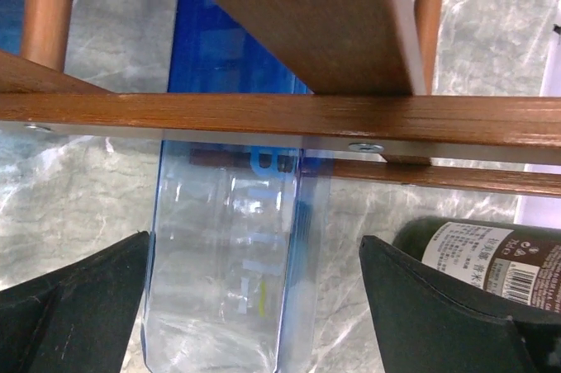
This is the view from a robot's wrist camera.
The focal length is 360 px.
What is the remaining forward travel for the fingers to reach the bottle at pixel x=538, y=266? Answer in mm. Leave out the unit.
5
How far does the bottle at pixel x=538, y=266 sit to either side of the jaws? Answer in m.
0.139 to the right
